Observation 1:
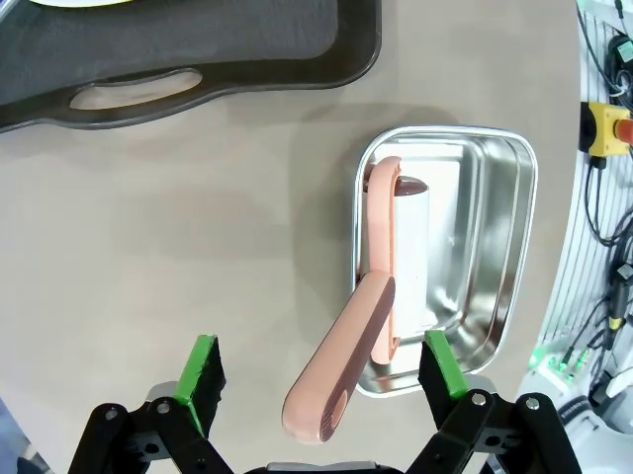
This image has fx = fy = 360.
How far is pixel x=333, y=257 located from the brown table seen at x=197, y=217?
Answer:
About 99 mm
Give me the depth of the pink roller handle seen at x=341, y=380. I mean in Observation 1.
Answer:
About 135 mm
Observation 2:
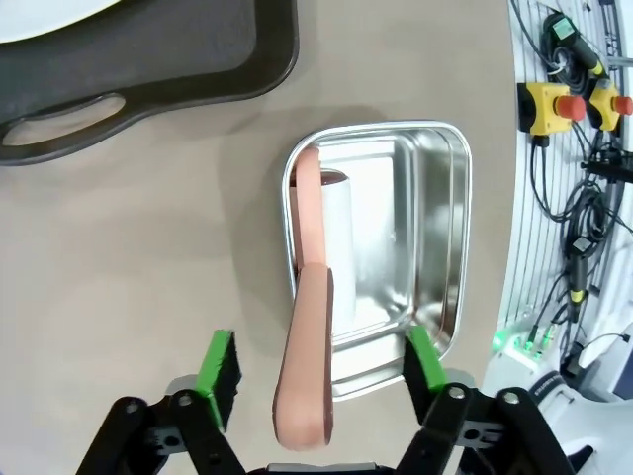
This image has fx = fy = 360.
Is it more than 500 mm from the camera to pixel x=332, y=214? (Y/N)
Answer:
N
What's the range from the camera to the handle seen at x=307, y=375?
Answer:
About 119 mm
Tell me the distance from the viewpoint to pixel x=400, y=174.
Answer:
About 263 mm
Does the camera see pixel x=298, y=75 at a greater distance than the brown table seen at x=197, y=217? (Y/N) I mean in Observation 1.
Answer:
N
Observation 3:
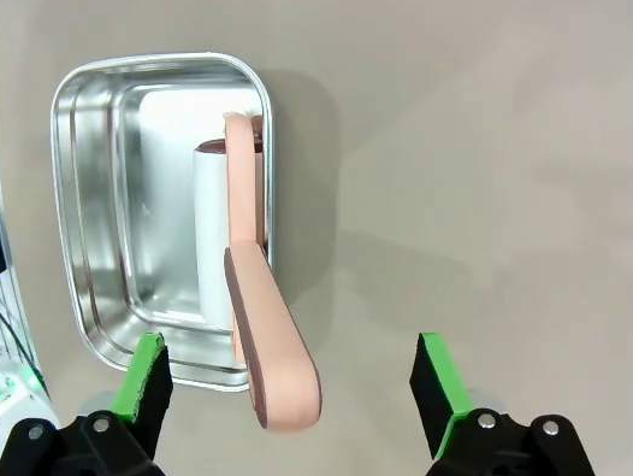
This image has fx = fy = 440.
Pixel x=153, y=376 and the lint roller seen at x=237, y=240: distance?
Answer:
About 97 mm
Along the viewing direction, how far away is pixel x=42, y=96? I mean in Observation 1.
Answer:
About 170 mm
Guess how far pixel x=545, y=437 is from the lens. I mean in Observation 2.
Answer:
About 73 mm
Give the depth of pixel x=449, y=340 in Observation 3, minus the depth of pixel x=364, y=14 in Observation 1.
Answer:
96 mm
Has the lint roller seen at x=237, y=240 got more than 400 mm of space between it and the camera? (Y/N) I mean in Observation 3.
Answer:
N
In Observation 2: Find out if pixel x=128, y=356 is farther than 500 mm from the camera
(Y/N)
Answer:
N
